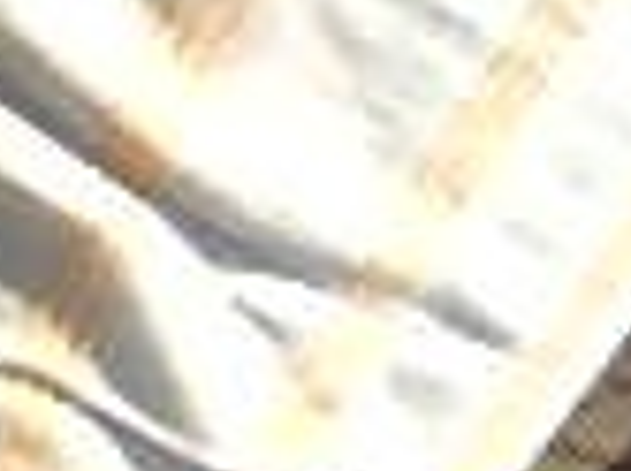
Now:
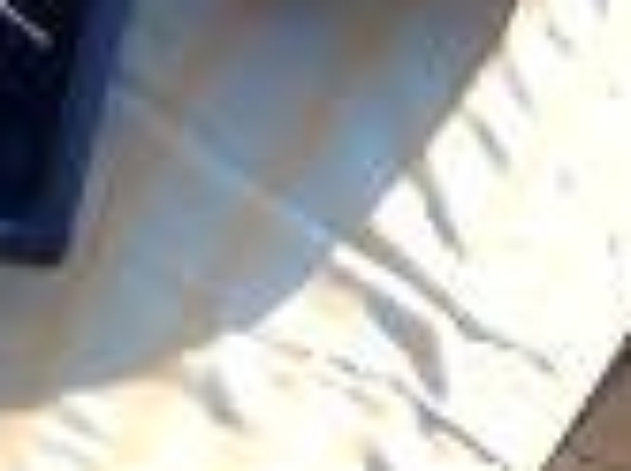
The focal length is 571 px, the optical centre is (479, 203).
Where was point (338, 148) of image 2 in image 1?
out of view
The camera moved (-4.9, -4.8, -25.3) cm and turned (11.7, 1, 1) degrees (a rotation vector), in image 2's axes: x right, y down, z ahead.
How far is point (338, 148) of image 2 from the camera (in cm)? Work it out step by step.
In image 1: out of view, so can't triangulate
Depth: about 30.5 cm
